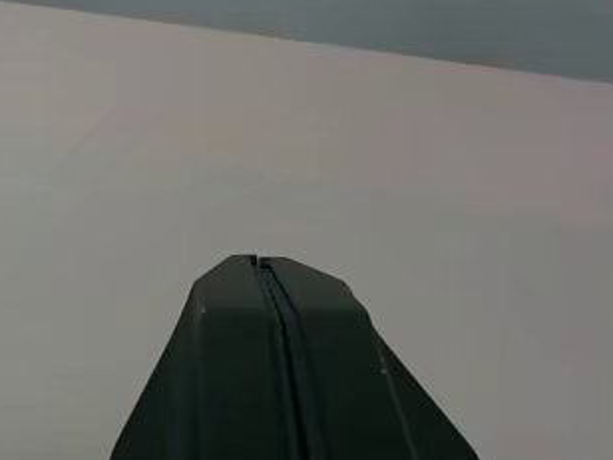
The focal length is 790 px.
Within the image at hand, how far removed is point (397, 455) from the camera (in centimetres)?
6.5

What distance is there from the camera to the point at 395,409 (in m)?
0.070

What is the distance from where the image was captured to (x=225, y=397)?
6.6 centimetres

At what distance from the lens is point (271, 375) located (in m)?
0.069

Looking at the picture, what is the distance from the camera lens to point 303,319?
0.248 ft

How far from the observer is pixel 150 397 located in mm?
70

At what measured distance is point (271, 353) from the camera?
0.233ft
